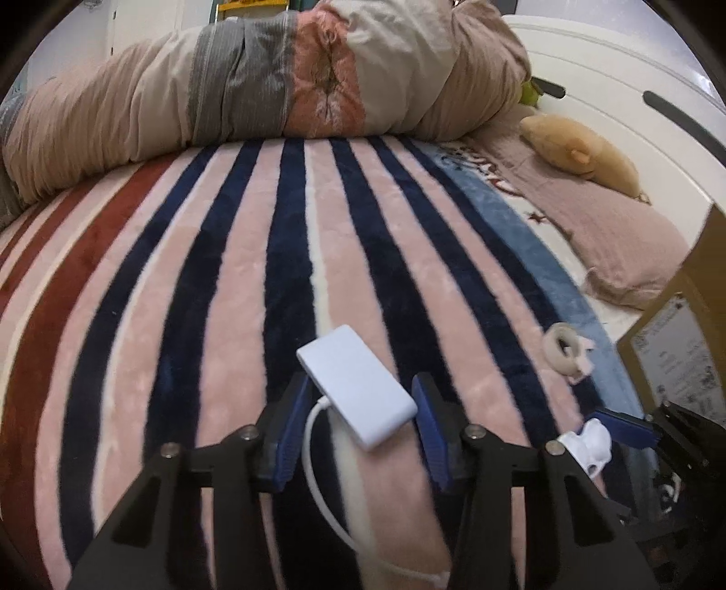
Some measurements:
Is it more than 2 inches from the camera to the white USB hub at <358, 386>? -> yes
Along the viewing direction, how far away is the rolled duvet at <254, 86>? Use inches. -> 11.0
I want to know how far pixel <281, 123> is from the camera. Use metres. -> 0.349
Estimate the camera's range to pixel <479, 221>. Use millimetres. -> 278
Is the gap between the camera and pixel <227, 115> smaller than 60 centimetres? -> yes
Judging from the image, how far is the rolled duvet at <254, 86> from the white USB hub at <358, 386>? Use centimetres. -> 41.1
